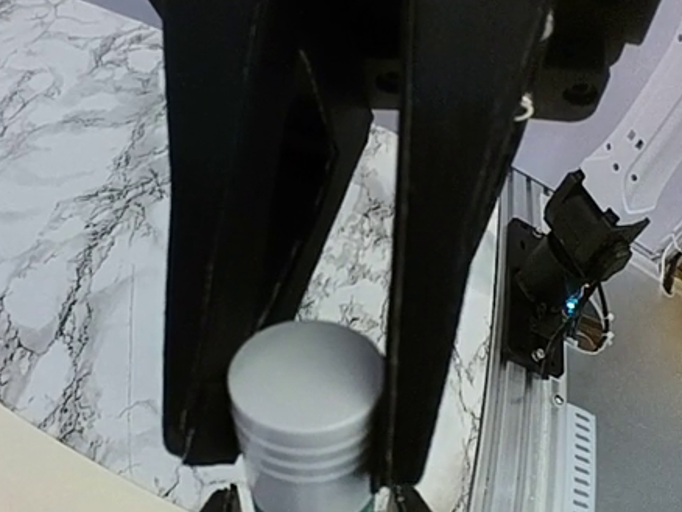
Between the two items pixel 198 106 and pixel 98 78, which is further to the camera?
pixel 98 78

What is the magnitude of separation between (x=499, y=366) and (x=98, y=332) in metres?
0.327

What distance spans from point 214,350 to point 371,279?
392 mm

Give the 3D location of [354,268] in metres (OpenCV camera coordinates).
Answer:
(0.011, 0.011, 0.449)

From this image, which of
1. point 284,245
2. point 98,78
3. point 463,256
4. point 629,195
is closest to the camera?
point 463,256

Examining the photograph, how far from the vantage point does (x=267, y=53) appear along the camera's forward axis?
56 mm

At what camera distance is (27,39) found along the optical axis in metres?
0.489

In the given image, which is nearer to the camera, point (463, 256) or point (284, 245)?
point (463, 256)

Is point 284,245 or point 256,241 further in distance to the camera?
point 284,245

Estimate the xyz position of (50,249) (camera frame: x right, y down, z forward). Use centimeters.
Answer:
(-21.4, -0.3, 34.8)

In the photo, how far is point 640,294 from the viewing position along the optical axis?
1.992 ft

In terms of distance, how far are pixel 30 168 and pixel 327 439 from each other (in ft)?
1.414

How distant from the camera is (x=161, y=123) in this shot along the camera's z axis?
0.477 metres

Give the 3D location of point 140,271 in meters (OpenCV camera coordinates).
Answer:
(-0.148, 0.012, 0.370)

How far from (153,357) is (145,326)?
25 millimetres

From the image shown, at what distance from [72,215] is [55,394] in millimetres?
151

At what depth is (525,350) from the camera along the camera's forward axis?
0.455m

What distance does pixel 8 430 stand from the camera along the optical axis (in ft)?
0.854

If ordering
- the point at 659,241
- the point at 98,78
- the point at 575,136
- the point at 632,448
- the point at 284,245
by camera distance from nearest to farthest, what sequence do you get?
the point at 284,245
the point at 632,448
the point at 98,78
the point at 575,136
the point at 659,241

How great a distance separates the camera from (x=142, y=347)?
33.3 centimetres

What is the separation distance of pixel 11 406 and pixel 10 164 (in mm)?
218

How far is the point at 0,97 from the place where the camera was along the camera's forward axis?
16.57 inches

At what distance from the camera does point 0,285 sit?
1.033ft
